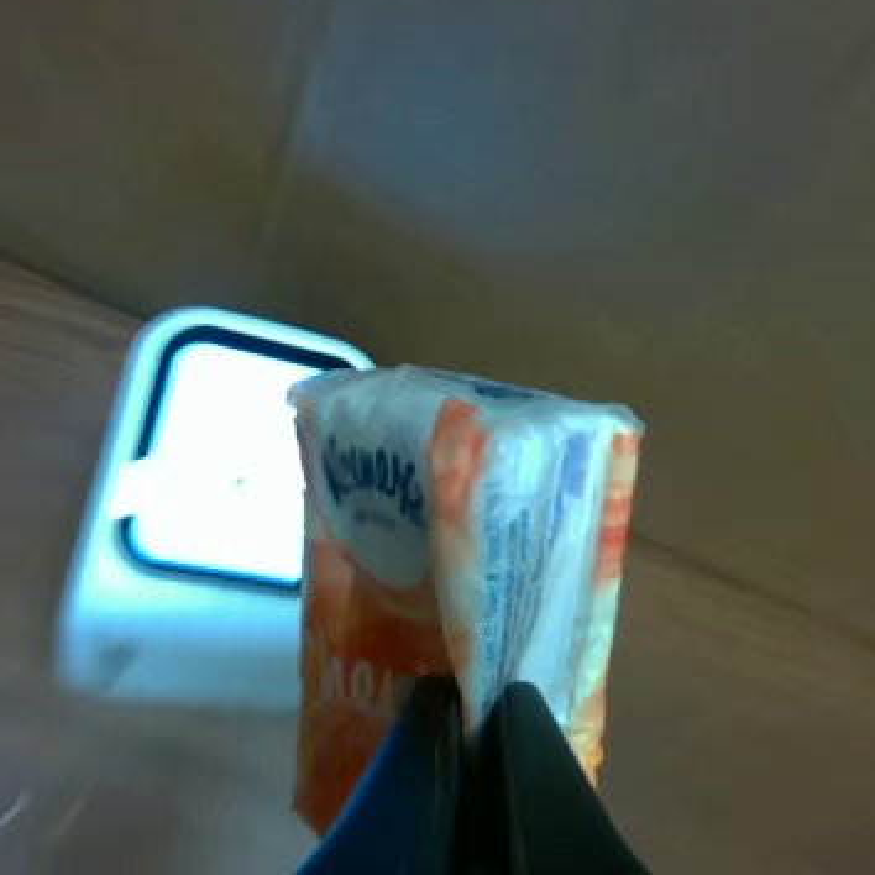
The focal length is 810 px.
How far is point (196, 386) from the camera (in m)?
0.267
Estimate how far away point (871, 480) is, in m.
0.350
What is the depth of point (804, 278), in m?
0.278
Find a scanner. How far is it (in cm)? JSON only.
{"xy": [211, 503], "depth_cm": 26.1}
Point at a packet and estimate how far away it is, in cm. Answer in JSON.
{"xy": [456, 567], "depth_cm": 8.8}
